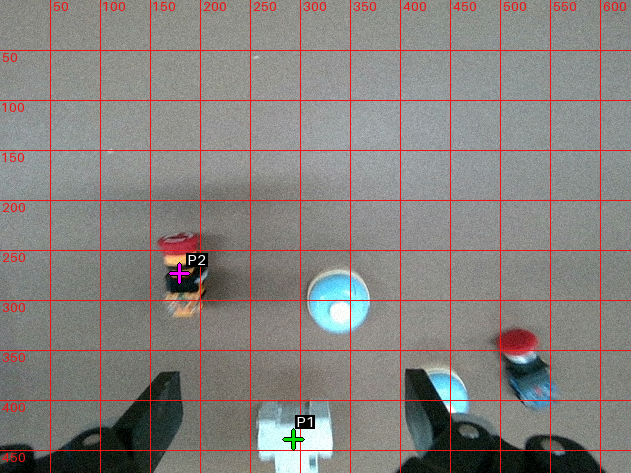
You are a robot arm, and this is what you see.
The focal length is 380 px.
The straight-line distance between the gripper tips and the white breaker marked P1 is 0.271m.
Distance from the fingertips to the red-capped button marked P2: 0.235m.
